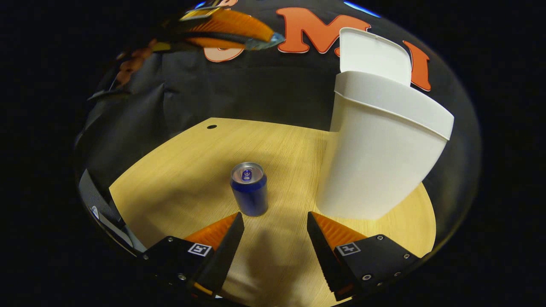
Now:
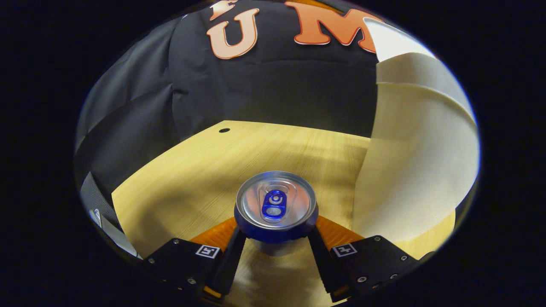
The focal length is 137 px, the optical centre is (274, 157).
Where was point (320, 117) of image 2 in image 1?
[296, 116]
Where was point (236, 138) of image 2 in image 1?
[222, 134]
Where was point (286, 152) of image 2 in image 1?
[265, 146]
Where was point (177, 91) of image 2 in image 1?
[169, 90]
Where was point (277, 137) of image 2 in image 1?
[258, 133]
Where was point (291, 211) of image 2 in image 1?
[260, 175]
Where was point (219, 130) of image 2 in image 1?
[207, 127]
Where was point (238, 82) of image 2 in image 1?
[225, 84]
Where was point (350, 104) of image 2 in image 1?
[323, 105]
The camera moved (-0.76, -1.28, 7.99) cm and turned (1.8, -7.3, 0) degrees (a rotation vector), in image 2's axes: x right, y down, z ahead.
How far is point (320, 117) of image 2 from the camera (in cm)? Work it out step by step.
Match in image 1: (296, 116)
Lens distortion: too large to triangulate
Depth ≈ 49.4 cm
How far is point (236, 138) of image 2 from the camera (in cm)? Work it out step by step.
Match in image 1: (222, 134)
Lens distortion: small
Corrected for the turn = (222, 134) rotated by (-1.8, 7.3, 0) degrees = (241, 139)
Disparity in x = 241 - 236 = 5 px, too small to triangulate
Depth ≈ 51.3 cm
